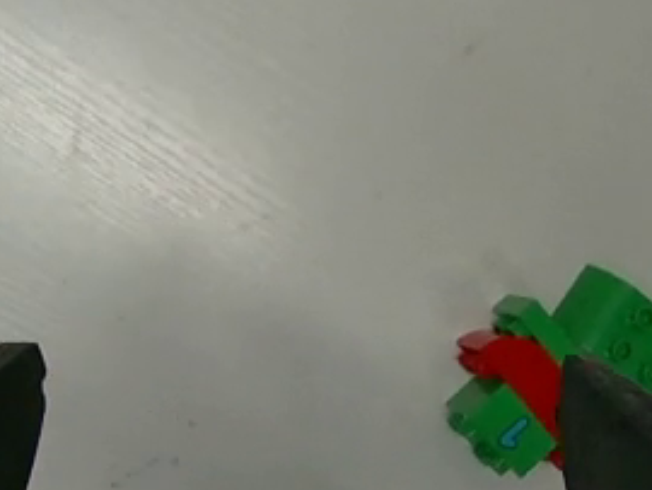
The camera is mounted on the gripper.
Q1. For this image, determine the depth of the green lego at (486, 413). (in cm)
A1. about 34.8 centimetres

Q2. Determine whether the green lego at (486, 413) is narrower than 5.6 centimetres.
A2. yep

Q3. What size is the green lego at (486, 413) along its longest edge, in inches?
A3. about 1.5 inches

